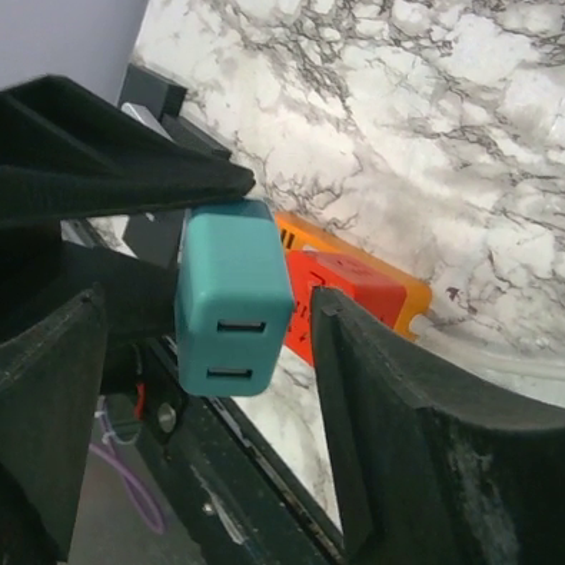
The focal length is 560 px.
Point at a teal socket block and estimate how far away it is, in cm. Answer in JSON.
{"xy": [233, 302], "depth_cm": 13.6}
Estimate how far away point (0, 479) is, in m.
0.08
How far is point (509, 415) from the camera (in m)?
0.06
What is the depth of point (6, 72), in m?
0.70
